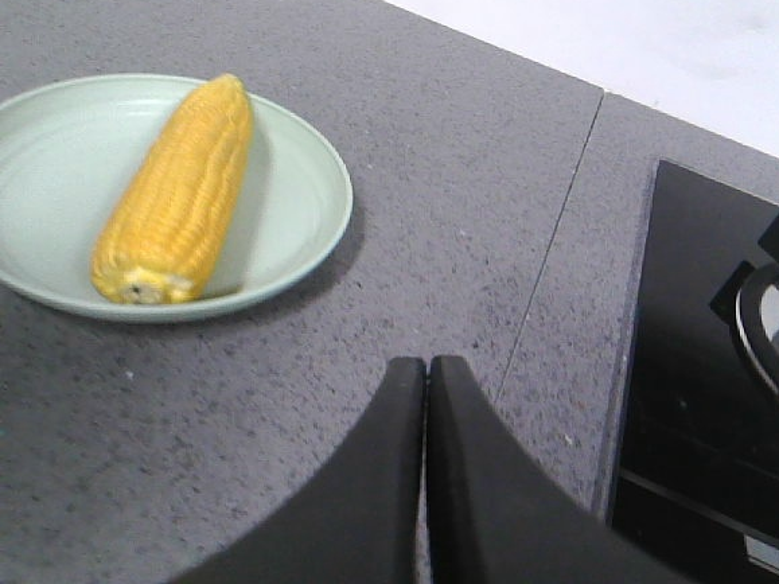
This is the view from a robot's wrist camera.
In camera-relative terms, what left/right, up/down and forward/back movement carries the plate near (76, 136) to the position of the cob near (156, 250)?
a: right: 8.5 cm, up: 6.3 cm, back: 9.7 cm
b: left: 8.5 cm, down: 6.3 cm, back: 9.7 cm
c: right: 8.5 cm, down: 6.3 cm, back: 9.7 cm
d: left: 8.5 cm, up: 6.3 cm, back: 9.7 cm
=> c
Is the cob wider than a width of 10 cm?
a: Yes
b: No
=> b
